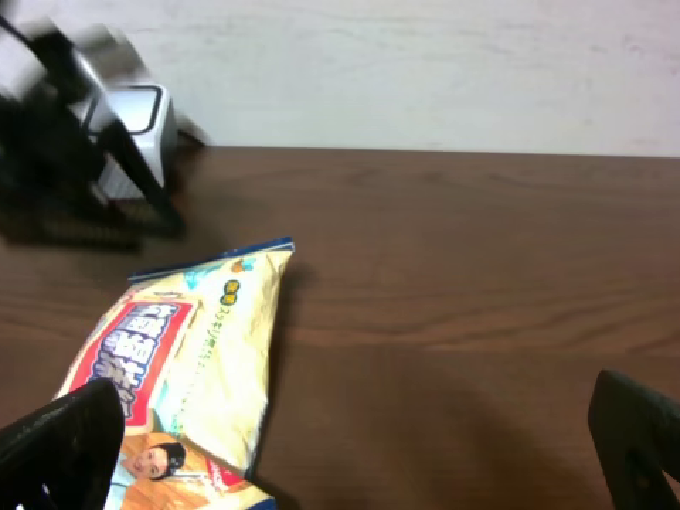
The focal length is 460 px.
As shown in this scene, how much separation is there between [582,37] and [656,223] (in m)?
0.226

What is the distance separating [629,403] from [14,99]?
0.911ft

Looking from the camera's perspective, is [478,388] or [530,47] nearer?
[478,388]

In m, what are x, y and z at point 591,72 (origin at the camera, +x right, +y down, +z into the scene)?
(0.294, -0.213, 0.527)

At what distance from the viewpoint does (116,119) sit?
0.254 m

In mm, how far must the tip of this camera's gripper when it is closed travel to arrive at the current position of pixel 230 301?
192

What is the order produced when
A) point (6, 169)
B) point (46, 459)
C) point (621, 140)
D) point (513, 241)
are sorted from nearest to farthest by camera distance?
point (46, 459), point (6, 169), point (513, 241), point (621, 140)

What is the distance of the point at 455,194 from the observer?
0.487 metres

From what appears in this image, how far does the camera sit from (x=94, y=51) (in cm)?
26.9

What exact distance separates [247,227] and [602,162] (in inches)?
17.37

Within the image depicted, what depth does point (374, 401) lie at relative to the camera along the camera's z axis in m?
0.272

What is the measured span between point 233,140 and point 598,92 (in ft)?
1.477

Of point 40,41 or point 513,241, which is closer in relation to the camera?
point 40,41

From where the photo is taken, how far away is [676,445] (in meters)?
0.070

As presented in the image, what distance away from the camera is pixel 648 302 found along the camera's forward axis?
344 mm

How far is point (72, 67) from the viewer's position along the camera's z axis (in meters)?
0.257

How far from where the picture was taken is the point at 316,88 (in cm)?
54.7

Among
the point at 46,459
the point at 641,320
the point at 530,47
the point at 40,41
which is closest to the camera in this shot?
the point at 46,459

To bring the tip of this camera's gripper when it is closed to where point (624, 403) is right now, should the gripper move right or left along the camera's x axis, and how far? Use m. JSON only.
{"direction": "right", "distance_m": 0.051}

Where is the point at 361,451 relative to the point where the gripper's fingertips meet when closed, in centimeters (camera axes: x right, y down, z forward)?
(1.0, 7.1, 15.1)

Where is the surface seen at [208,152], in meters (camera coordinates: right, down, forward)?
(-0.163, -0.128, 0.575)

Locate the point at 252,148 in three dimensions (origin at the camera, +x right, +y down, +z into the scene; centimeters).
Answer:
(-11.0, -13.6, 58.5)

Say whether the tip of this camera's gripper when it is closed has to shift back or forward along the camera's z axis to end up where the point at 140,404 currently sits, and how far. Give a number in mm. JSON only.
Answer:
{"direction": "forward", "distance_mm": 133}

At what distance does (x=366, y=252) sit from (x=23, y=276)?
279 millimetres

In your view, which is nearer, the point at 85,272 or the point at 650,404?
the point at 650,404

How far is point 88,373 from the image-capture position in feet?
0.764

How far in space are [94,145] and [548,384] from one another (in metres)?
0.295
